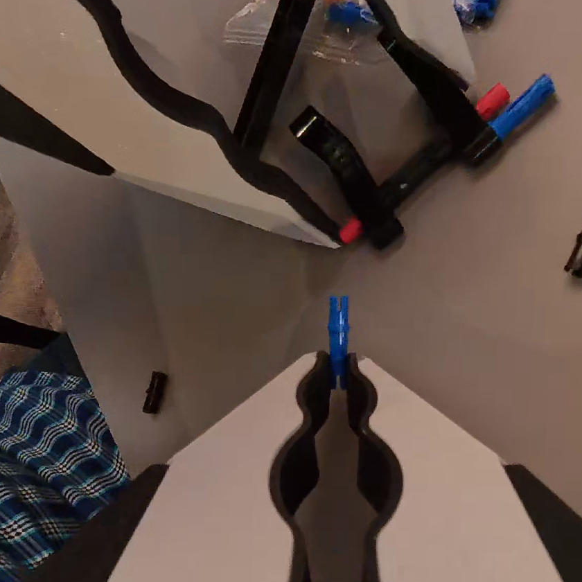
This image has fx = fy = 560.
1. I want to know how far the point at (76, 247) is from the point at (283, 361). Give it in mm.
155 millimetres.
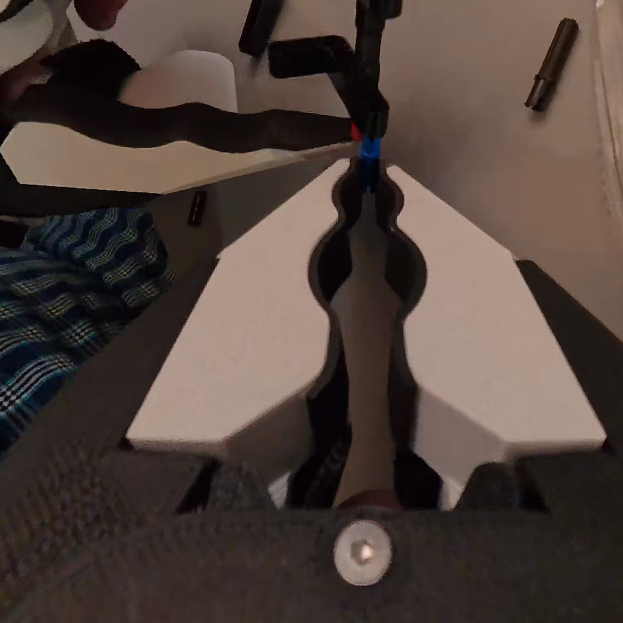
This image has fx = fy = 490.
2. I want to know how far the point at (462, 615) is from the point at (415, 408). Give it in mm.
27 millimetres.
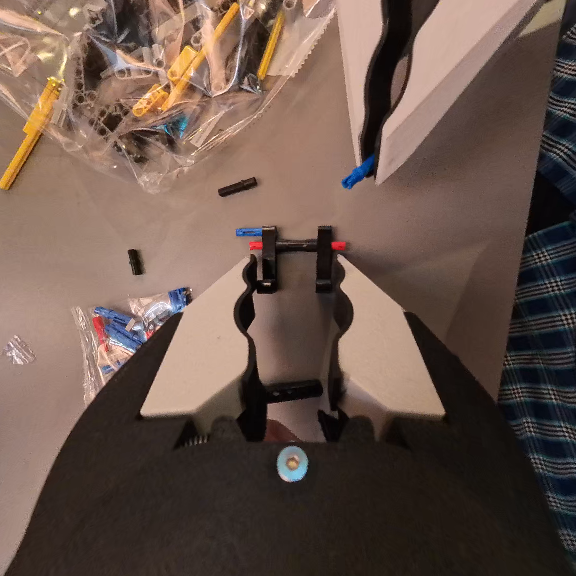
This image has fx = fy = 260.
3. I want to know how far the point at (416, 78) is from the point at (148, 153). Give it in mm.
151 millimetres.
